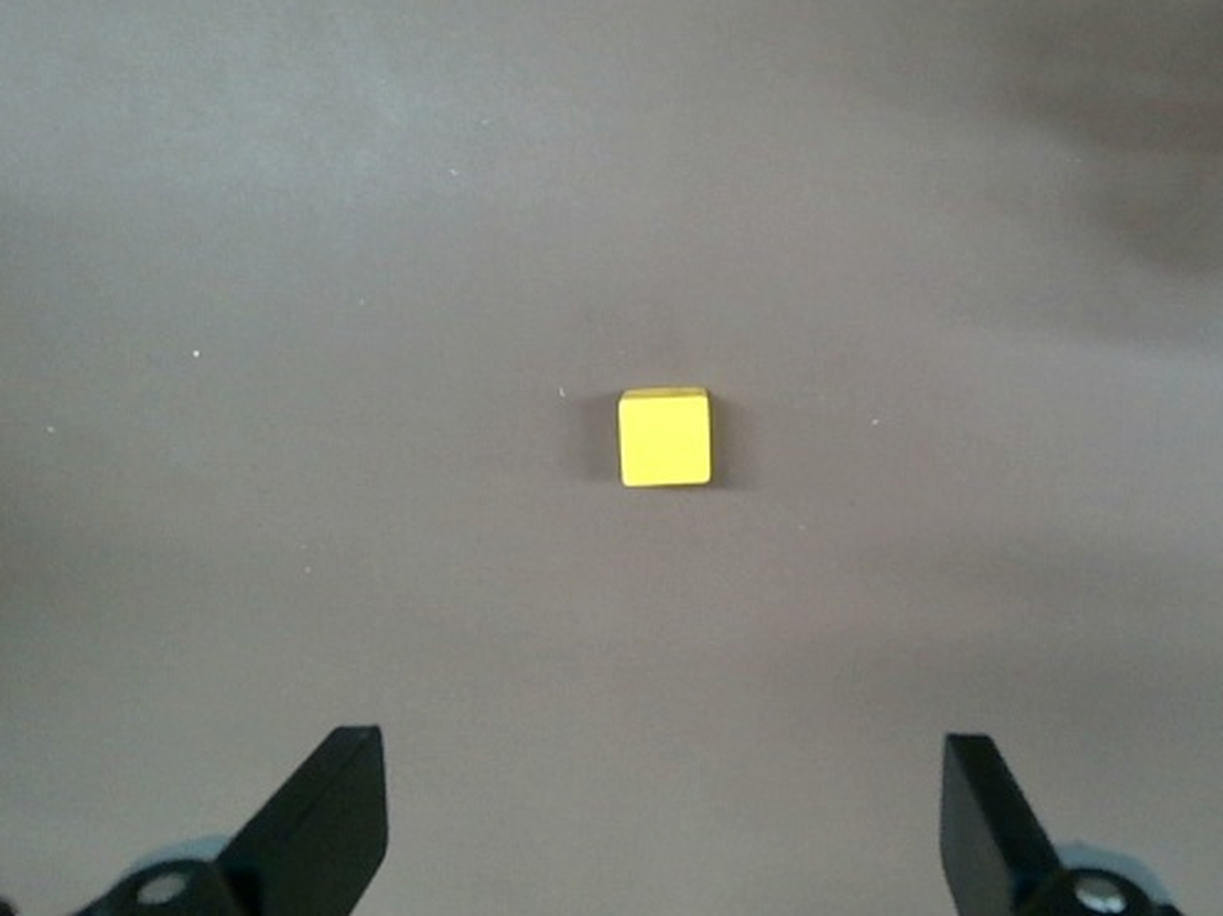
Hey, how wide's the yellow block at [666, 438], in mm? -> I'd say 49 mm.
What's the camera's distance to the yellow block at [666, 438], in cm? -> That's 53.2 cm.
